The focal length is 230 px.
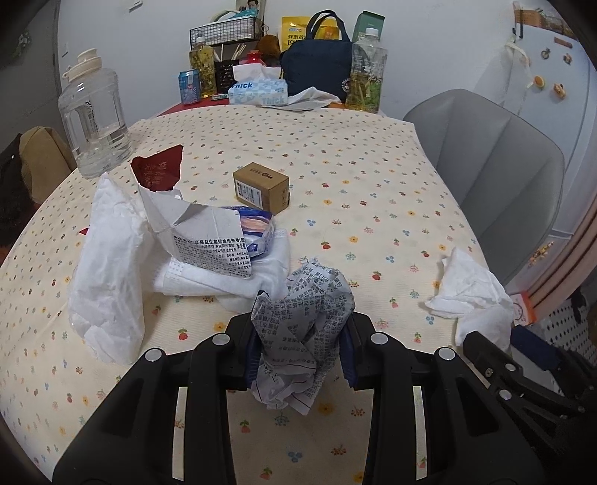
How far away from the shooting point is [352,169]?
27.2cm

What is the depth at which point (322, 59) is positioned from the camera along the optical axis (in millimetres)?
463

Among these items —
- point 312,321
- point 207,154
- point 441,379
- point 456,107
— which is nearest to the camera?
point 441,379

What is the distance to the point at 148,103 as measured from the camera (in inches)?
32.11

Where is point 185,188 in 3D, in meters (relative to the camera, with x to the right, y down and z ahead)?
(-0.126, -0.056, 0.231)

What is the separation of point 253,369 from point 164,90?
1.20m

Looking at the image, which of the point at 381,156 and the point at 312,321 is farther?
the point at 381,156

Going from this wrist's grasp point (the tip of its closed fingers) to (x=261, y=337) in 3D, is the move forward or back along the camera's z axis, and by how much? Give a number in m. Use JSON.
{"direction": "back", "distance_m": 0.043}

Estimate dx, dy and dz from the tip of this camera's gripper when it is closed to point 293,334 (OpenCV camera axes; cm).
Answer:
(-0.2, 0.4, -4.2)

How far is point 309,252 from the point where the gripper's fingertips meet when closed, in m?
0.05

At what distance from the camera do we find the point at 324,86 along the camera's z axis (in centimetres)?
51.5

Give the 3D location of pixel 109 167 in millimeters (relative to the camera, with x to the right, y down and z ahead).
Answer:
(-316, -119, 274)

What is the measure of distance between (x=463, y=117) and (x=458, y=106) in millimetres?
35

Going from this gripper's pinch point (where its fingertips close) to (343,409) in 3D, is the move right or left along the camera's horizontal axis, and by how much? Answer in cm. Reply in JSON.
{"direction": "right", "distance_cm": 2.5}

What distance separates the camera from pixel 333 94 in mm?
529

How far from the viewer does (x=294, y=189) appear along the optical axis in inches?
9.24

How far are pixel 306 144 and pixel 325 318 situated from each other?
0.28 metres

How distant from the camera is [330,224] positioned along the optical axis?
0.658 feet

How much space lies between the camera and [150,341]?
117 mm

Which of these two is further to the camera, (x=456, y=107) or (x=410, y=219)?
(x=456, y=107)

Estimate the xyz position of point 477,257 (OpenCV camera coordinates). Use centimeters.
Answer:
(18.1, 1.9, 18.1)

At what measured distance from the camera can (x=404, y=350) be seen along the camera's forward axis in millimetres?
69

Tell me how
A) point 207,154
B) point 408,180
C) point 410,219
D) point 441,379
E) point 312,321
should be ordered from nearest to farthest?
point 441,379
point 312,321
point 410,219
point 408,180
point 207,154

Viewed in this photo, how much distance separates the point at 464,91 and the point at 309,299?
27.95 inches

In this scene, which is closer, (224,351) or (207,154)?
(224,351)

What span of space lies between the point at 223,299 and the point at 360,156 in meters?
0.26

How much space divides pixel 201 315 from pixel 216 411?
101 mm
